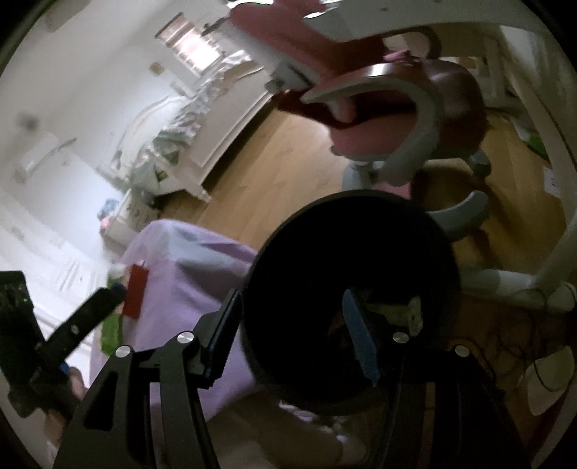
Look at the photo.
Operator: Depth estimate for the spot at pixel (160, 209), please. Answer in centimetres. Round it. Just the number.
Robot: 286
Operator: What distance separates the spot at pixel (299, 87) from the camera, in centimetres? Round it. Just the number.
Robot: 47
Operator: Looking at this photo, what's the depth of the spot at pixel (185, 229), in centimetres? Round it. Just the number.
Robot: 40
